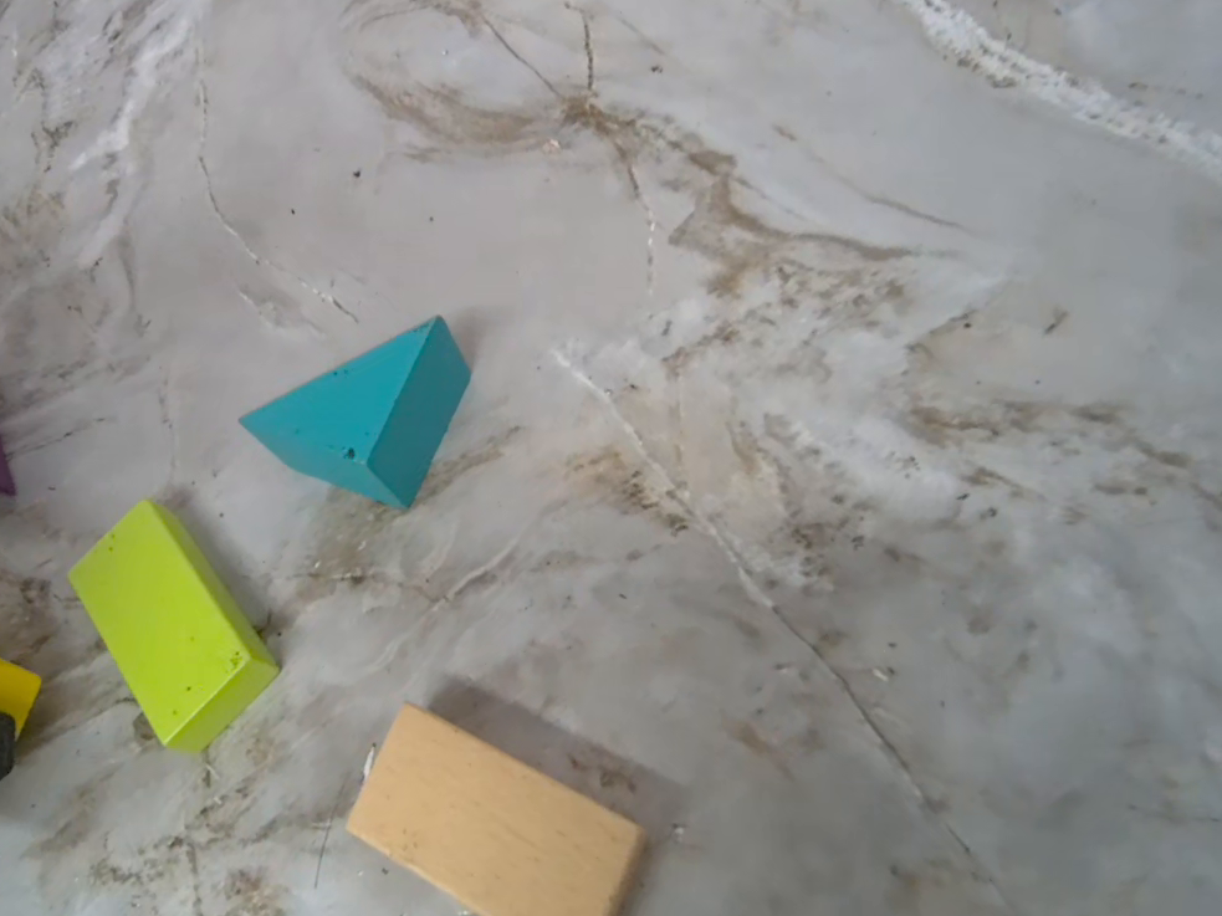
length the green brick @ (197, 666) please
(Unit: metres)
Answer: 0.061 metres
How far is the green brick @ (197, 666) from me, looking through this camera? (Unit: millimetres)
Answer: 206 millimetres
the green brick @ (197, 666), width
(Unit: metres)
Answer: 0.033 metres
